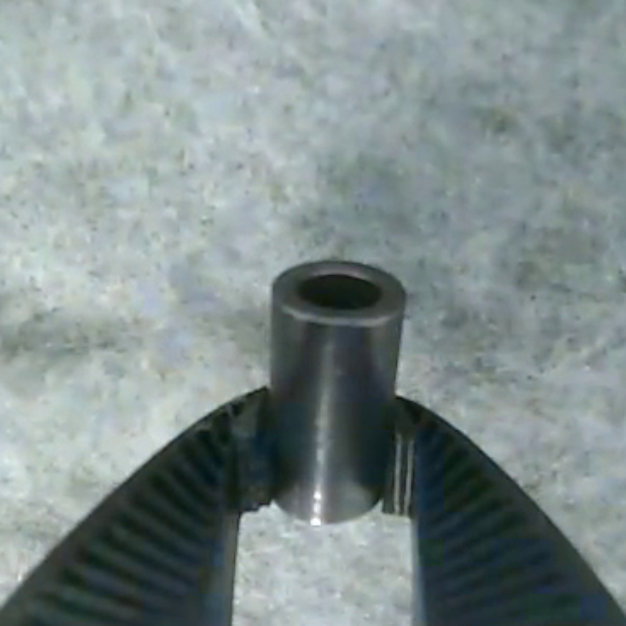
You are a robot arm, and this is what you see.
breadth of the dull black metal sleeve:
19 millimetres
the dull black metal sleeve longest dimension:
40 millimetres
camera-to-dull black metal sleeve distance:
107 millimetres
